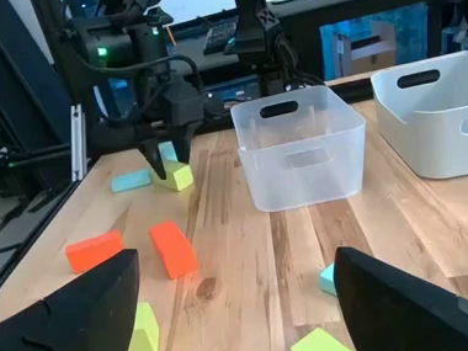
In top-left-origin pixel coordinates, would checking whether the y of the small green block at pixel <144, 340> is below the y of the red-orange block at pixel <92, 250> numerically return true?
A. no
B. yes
A
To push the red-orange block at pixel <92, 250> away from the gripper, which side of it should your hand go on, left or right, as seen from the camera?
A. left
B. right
B
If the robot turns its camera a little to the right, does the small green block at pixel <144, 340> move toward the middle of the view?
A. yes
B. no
B
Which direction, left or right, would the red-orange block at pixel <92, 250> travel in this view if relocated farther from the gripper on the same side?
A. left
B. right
A
